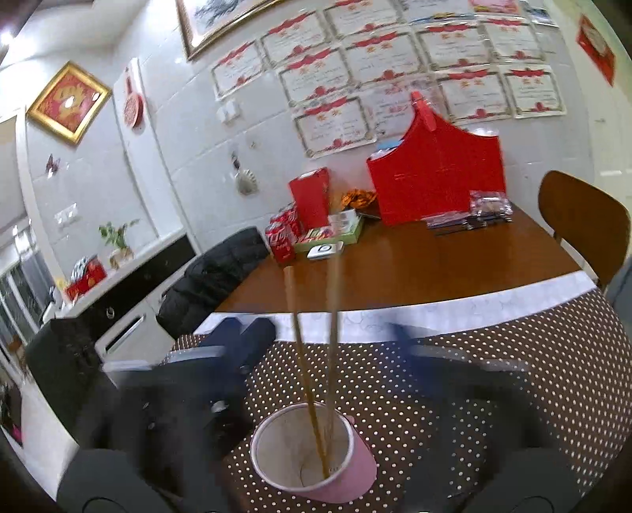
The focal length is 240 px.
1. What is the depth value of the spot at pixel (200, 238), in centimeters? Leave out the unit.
129
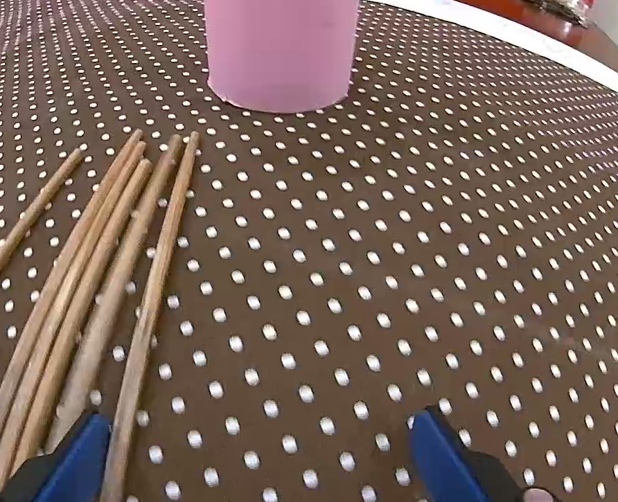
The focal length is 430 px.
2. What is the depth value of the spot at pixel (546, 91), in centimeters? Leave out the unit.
28
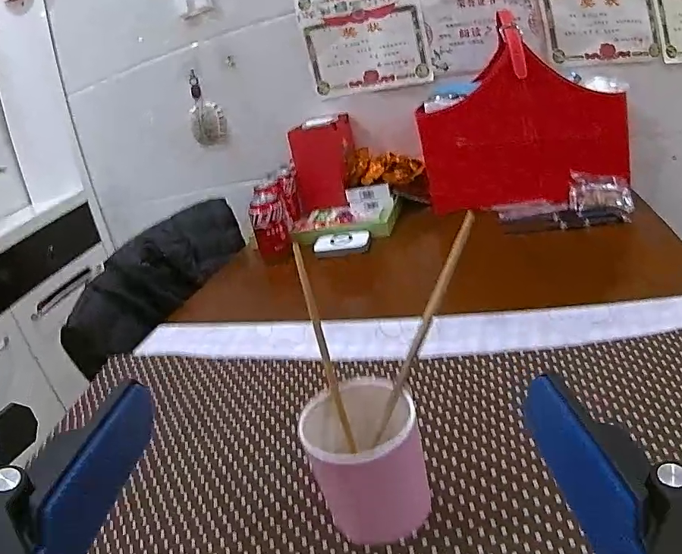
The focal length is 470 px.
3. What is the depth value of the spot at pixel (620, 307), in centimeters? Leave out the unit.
49
